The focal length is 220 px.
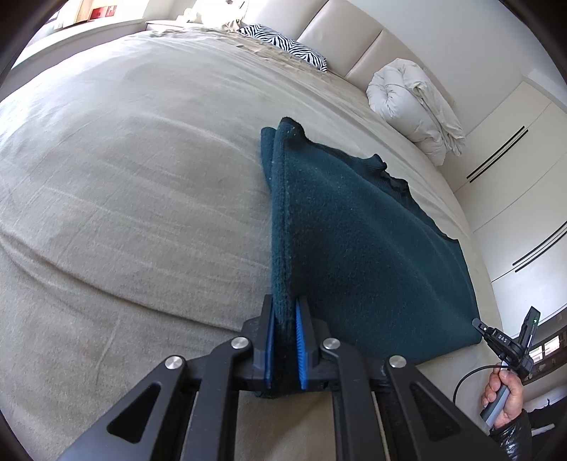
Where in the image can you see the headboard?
(340, 32)

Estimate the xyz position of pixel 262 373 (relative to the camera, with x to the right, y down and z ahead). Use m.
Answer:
(-0.007, 0.044, 0.065)

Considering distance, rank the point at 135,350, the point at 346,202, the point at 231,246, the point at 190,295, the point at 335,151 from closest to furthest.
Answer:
the point at 135,350 → the point at 190,295 → the point at 231,246 → the point at 346,202 → the point at 335,151

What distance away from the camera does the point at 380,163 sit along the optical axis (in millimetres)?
300

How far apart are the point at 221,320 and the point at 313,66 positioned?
4.492ft

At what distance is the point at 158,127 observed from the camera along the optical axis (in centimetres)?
14.0

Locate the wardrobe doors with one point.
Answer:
(510,138)

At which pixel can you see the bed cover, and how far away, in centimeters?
(141, 177), 11.4 centimeters

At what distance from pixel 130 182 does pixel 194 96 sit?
149 millimetres

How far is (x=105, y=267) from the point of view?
0.266 feet

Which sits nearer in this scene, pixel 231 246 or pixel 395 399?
pixel 395 399

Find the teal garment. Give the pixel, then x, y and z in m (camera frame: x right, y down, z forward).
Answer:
(354, 231), at (0.060, -0.010, 0.174)

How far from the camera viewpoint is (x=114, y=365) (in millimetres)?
63

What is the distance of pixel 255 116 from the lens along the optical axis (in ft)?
0.748

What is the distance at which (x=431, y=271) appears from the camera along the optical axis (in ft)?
0.778

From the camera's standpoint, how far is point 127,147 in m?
0.116

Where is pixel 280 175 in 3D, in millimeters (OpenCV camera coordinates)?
(-2, -52, 160)

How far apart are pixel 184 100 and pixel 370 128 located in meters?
0.582

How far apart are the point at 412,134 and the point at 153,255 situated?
1298mm

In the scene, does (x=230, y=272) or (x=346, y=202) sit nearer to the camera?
(x=230, y=272)

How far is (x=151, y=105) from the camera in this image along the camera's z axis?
0.487 ft
